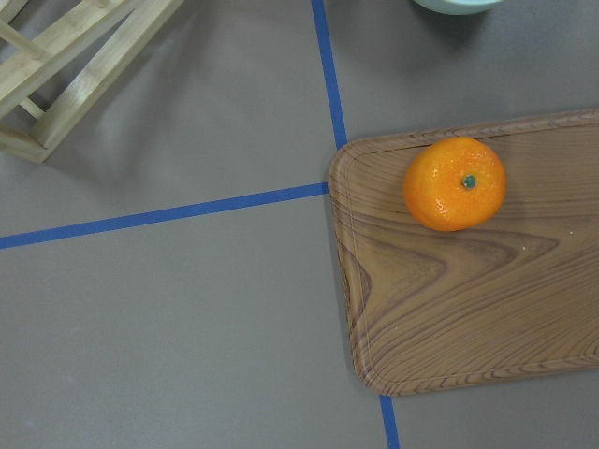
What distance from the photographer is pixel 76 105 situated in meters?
0.354

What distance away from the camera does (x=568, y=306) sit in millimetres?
360

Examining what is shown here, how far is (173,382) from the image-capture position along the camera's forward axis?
0.368 metres

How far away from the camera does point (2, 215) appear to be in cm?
36.9

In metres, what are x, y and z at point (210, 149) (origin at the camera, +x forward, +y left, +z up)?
(0.371, 0.077, 0.067)

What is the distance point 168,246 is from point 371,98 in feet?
0.703

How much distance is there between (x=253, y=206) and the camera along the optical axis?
37.1 cm

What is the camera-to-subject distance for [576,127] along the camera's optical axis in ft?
1.187

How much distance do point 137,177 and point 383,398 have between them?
281 mm

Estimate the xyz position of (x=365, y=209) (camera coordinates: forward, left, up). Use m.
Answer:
(0.361, -0.054, 0.015)

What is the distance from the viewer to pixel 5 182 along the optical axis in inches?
14.55

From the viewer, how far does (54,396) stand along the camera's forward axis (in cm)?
36.7

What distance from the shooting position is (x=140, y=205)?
370mm

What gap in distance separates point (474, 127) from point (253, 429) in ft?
1.033

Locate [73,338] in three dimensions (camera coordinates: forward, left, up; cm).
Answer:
(36.8, 19.2, -9.4)

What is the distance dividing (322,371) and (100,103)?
296mm

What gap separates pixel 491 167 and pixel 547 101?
0.120 metres

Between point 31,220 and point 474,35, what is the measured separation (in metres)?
0.410
